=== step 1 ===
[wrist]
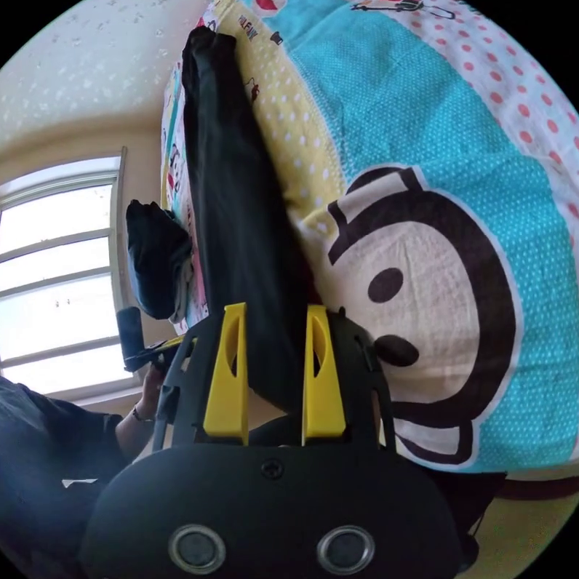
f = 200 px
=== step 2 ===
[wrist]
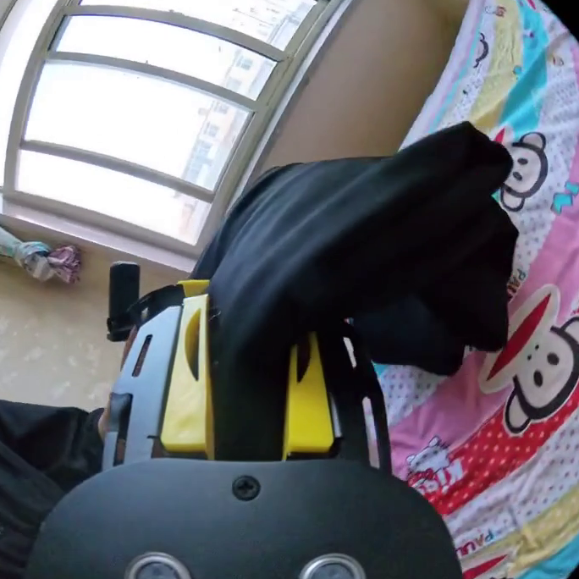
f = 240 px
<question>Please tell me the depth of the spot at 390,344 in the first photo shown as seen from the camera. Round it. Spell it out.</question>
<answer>nine centimetres</answer>
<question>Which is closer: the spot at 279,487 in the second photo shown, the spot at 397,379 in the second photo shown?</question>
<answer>the spot at 279,487 in the second photo shown</answer>
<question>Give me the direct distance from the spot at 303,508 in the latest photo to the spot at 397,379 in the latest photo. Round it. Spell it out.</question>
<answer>fifty-one centimetres</answer>
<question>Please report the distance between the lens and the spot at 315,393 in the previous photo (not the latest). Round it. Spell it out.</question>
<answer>seven centimetres</answer>
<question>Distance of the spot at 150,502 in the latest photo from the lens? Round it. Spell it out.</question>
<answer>three centimetres</answer>
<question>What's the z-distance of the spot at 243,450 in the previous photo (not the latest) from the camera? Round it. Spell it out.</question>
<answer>four centimetres</answer>
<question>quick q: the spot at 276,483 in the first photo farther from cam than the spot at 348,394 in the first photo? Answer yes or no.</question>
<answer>no</answer>
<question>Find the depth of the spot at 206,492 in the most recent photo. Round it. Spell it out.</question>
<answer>four centimetres</answer>
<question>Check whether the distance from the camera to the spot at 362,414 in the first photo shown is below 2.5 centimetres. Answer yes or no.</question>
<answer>no</answer>
